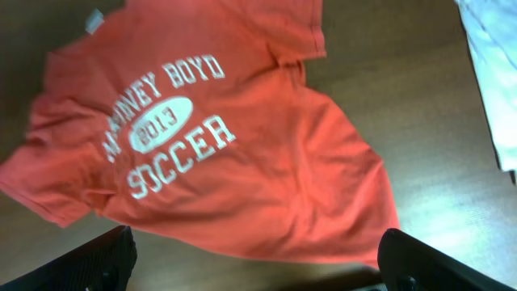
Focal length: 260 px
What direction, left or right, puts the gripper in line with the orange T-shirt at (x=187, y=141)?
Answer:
left
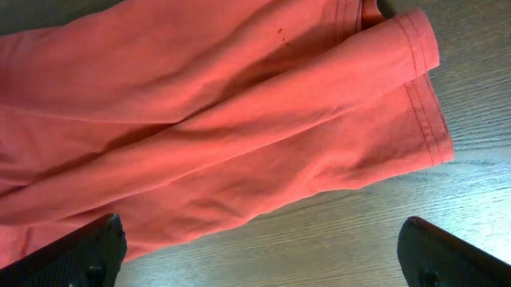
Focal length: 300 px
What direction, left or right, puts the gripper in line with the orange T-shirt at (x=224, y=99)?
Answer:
left
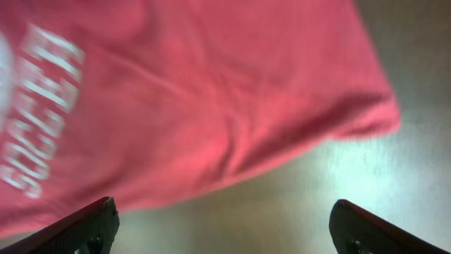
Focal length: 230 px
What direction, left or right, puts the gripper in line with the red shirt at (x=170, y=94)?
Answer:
left
